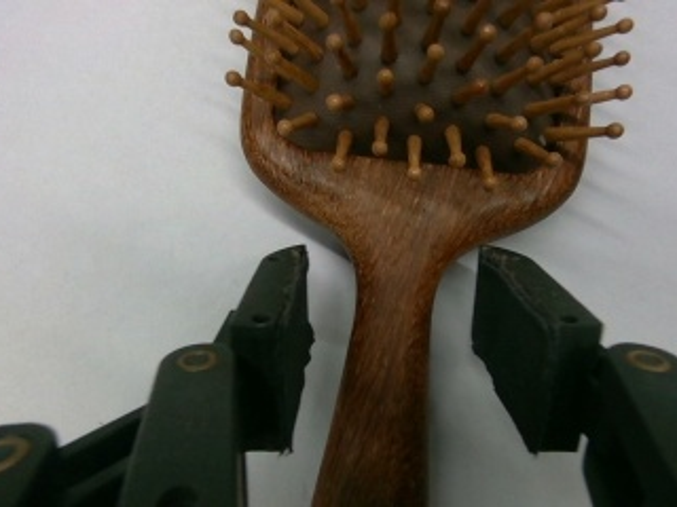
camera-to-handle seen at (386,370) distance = 3.4 in
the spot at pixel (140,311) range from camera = 4.6 in
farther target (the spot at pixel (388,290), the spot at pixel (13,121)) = the spot at pixel (13,121)
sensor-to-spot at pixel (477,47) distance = 3.4 in
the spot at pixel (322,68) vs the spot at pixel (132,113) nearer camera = the spot at pixel (322,68)
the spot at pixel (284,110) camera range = 3.8 in
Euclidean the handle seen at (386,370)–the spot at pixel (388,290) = 0.6 in
